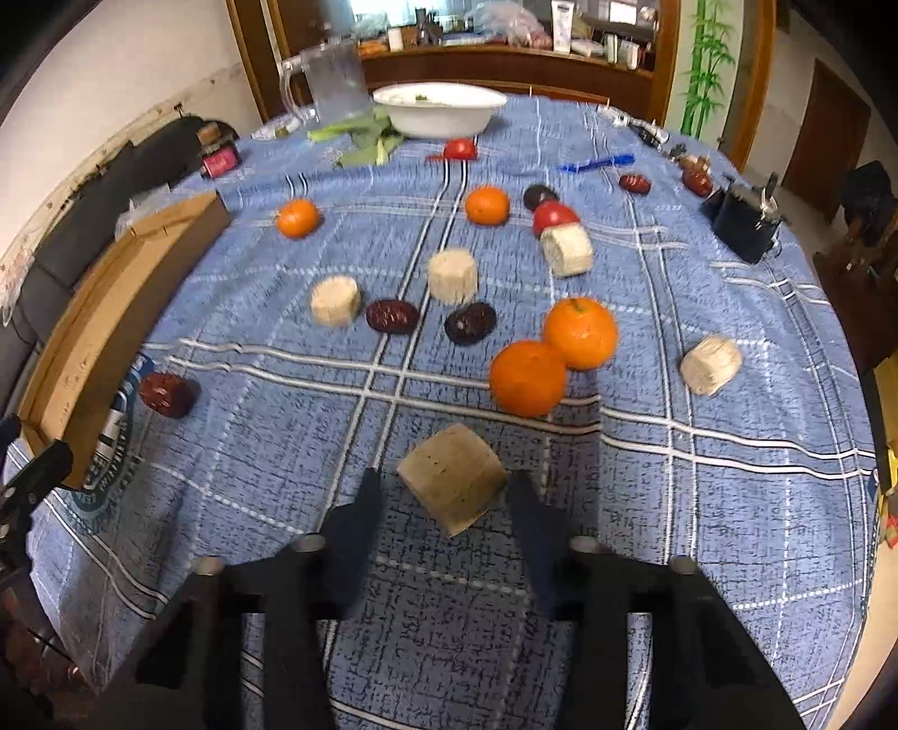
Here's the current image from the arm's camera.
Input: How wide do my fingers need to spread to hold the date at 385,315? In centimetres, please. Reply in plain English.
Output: About 2 centimeters.
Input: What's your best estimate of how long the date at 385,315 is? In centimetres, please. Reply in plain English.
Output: It's 3 centimeters long.
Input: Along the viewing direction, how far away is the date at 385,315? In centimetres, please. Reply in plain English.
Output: The date at 385,315 sits about 17 centimeters away.
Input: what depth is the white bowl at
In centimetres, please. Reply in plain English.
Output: Maybe 26 centimeters.
